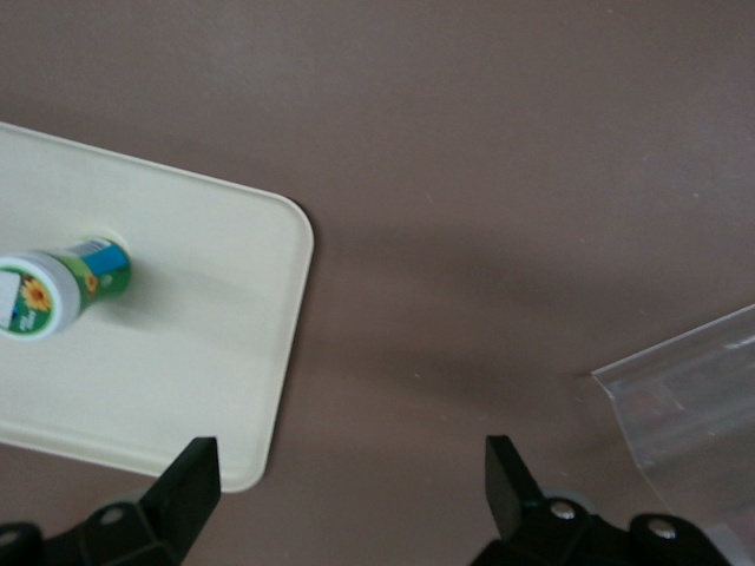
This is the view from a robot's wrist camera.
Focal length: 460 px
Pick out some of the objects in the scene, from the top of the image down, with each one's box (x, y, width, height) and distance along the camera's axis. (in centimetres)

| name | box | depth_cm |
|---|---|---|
| white plastic tray | [0, 124, 314, 368] | 37.3 |
| clear plastic container | [593, 305, 162, 260] | 38.4 |

